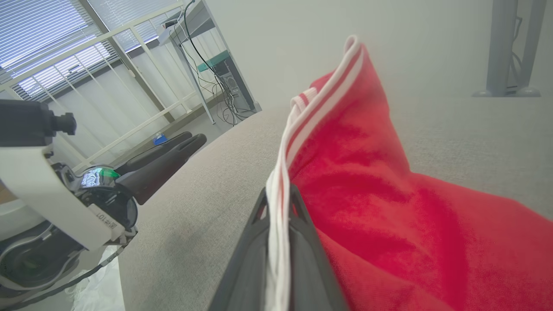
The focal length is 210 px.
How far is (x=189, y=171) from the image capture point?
490 mm

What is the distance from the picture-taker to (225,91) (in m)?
1.589

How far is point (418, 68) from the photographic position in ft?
1.722

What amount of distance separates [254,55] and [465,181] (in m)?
0.959

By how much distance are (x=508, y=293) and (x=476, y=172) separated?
100mm

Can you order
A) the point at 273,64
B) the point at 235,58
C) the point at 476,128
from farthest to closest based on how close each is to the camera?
the point at 235,58
the point at 273,64
the point at 476,128

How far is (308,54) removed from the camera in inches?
28.78

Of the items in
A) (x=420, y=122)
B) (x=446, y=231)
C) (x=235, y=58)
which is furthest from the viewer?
(x=235, y=58)

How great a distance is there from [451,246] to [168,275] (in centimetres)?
27.7

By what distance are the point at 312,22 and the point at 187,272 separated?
0.733 metres

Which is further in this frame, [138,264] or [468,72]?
[468,72]

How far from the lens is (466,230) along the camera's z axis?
0.446 ft

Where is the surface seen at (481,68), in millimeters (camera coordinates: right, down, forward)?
(442, -223, 438)

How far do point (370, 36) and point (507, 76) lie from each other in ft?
1.032

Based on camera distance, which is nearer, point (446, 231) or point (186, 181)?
point (446, 231)

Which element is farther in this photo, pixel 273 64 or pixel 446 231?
pixel 273 64

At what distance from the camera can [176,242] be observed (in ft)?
0.953

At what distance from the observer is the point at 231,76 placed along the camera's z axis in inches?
57.60

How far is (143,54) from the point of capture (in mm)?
1663

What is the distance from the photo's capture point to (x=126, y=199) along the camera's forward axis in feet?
0.647

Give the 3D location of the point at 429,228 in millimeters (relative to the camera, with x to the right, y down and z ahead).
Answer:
(107, 40, 146)

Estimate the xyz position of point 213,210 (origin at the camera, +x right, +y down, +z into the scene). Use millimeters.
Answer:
(-91, 56, 308)

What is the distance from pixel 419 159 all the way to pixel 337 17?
56.4cm
